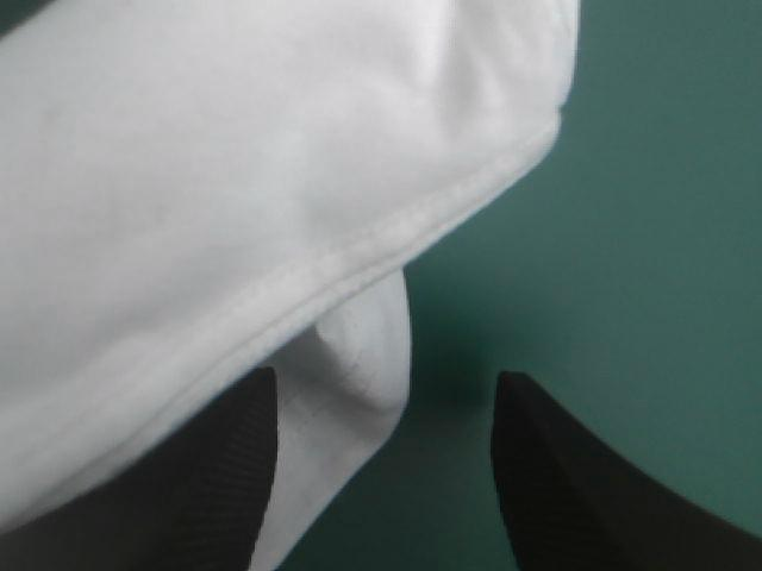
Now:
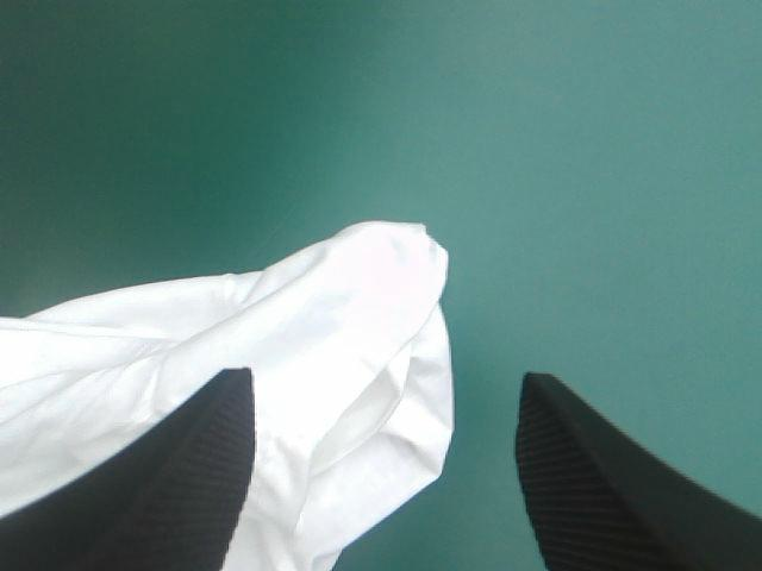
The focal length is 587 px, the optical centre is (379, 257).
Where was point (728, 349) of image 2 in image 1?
out of view
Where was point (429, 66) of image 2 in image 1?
out of view
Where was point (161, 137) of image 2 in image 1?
out of view
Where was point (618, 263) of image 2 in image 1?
out of view
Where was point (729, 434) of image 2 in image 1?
out of view
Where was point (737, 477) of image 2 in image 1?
out of view
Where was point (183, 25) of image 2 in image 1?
out of view
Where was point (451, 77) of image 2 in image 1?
out of view
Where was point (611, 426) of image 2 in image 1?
on the gripper
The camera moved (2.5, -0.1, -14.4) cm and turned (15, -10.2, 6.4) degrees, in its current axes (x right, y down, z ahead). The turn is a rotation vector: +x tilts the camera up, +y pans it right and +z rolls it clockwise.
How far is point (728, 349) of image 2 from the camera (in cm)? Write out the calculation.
Same point in image 1: out of view, so can't triangulate
Depth ≈ 26.2 cm
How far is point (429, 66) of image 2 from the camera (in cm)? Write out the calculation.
Same point in image 1: out of view, so can't triangulate
Depth ≈ 28.7 cm
